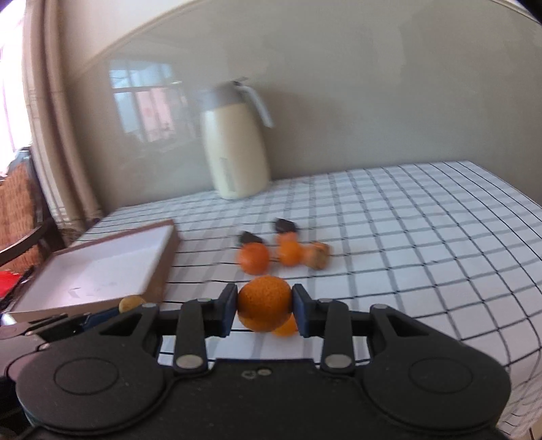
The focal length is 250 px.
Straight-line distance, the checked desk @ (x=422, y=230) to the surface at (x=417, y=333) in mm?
312

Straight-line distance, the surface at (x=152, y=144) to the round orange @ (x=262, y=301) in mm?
707

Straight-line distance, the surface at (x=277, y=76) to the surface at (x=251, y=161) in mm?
233

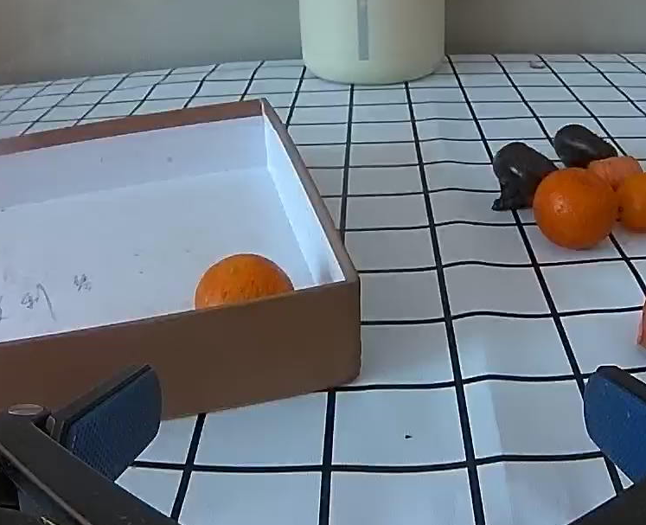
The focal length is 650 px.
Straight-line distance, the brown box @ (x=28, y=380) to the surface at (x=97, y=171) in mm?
206

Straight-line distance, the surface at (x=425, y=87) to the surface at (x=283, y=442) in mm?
392

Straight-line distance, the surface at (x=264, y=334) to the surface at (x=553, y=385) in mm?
108

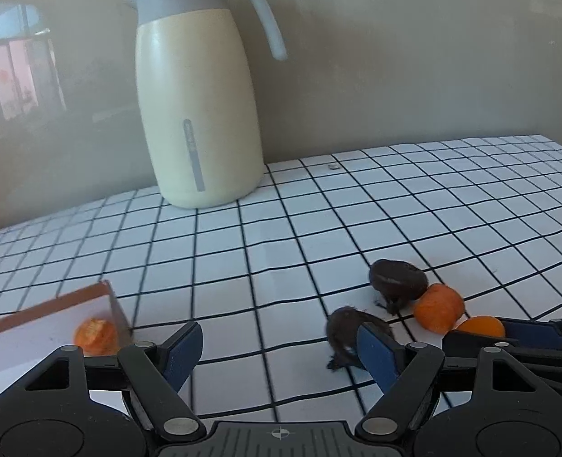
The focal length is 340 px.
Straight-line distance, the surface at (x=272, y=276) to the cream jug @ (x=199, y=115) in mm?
177

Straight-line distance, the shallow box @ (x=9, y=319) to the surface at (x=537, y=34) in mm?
852

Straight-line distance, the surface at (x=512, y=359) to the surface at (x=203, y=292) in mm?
221

